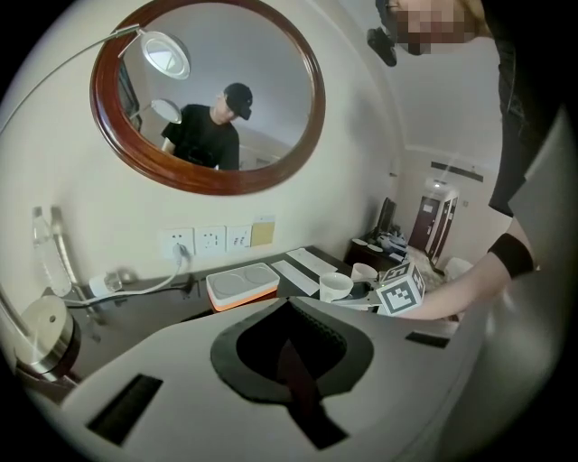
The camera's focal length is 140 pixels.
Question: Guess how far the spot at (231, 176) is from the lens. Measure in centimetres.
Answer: Roughly 35.2 cm from the viewpoint.

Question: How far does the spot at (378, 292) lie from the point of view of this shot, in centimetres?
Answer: The spot at (378, 292) sits about 20.8 cm away.

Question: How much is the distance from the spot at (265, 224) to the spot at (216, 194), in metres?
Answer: Best guess: 0.215 m.

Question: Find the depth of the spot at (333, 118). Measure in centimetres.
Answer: Estimated at 56.4 cm.

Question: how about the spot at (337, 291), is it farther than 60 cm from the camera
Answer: no

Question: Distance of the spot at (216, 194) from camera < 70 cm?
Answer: yes

